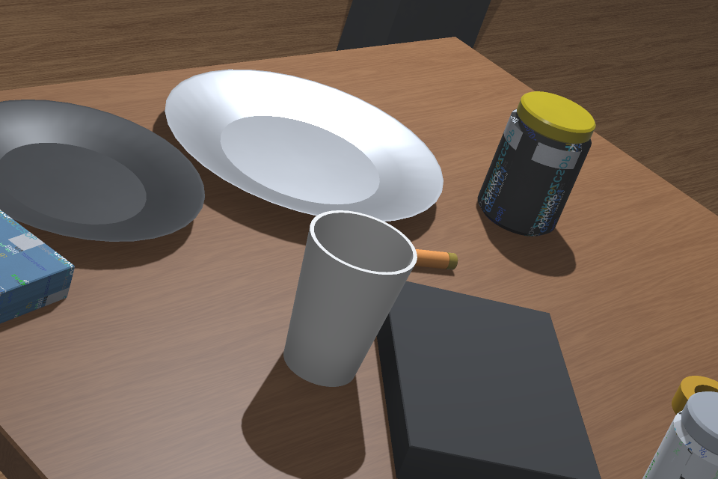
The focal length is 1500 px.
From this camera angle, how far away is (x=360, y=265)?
112.6 cm

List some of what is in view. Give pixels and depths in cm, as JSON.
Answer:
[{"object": "box", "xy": [479, 391], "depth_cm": 111.1}]

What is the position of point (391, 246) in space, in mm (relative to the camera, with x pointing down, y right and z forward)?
(5, 24, 1110)

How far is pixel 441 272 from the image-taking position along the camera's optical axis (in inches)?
51.34

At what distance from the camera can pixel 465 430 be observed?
41.86 inches

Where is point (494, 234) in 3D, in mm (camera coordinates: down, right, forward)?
(-4, 126, 1392)

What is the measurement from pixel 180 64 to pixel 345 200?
85.64 inches

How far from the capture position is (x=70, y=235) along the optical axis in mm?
1139

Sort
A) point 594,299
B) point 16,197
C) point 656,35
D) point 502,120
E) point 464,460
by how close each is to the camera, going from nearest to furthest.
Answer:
point 464,460
point 16,197
point 594,299
point 502,120
point 656,35

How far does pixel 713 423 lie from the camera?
3.415 feet

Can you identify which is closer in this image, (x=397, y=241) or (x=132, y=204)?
(x=397, y=241)

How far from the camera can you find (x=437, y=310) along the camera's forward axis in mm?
1188

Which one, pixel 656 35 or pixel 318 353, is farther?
pixel 656 35

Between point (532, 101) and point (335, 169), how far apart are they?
0.631ft

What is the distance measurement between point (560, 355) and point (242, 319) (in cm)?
25.3

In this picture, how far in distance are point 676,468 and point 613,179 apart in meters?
0.573

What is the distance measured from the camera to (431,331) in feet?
3.807

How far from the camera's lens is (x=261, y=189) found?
131.0 centimetres
